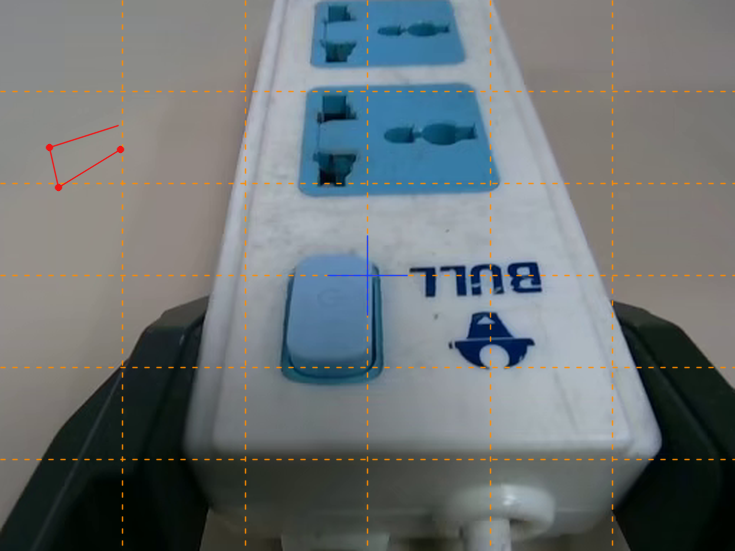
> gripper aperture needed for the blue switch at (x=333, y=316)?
1.1 centimetres.
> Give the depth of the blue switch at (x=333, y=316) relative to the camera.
7.1 centimetres.
